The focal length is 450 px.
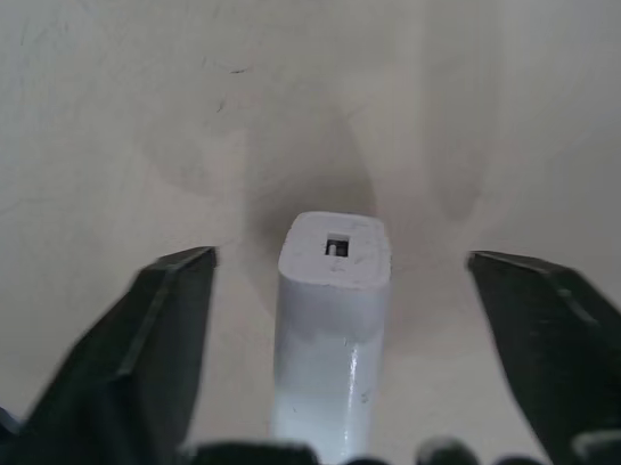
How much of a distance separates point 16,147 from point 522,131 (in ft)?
0.432

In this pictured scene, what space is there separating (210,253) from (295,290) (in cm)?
2.2

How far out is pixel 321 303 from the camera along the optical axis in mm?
91

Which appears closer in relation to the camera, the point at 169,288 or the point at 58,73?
the point at 169,288

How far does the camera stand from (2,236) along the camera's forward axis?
5.25 inches

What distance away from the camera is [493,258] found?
0.095 metres

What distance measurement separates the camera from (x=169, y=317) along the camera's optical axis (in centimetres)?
7.2

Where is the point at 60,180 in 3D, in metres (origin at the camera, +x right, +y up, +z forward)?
(-0.070, 0.015, 0.124)

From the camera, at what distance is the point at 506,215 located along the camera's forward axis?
0.114 m

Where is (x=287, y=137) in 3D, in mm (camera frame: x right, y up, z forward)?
(-6, 24, 113)

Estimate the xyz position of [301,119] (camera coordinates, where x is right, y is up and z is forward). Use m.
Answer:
(-0.002, 0.028, 0.110)

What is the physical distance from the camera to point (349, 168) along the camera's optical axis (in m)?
0.114

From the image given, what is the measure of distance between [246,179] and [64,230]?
0.192 ft

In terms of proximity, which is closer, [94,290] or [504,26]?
[504,26]

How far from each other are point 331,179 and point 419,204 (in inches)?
0.93

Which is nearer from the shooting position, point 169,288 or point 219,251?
point 169,288

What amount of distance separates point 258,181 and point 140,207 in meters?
0.035

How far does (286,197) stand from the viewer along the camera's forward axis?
0.119 metres

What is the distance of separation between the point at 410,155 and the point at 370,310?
0.135 feet

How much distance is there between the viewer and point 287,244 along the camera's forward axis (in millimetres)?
94

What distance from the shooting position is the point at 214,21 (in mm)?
102
